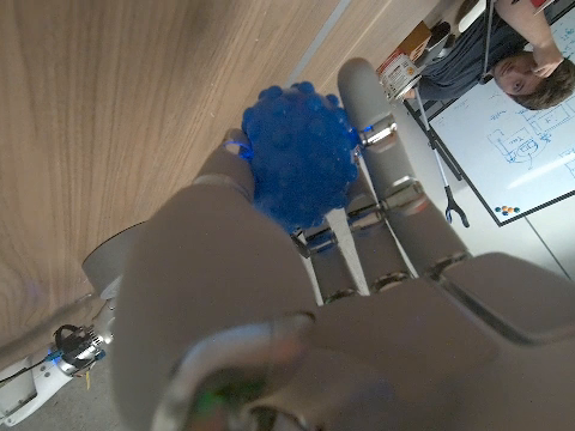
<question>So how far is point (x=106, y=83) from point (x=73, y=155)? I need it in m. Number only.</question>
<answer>0.066</answer>
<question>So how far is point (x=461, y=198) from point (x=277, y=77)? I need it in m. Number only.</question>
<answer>2.148</answer>
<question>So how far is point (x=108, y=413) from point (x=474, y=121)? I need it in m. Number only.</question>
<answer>2.208</answer>
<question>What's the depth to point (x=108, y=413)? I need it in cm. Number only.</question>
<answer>78.6</answer>
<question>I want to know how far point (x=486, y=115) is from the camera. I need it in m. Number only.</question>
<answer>1.649</answer>
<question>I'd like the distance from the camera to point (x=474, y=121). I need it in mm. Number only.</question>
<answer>1688</answer>
